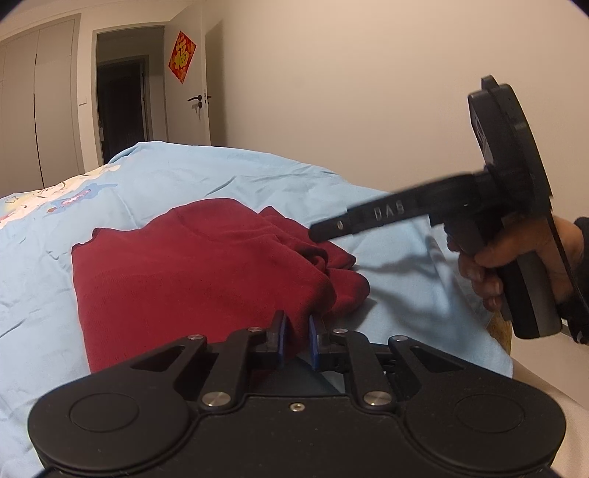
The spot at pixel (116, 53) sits 2.46 m from the camera.
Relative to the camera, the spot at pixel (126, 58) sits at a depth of 2.68 m.
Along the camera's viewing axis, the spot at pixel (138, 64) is 3.07 m out.
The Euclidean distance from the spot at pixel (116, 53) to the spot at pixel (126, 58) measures 0.24 m.
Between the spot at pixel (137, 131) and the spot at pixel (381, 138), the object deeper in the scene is the spot at pixel (137, 131).
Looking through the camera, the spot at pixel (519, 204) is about 0.13 m away.
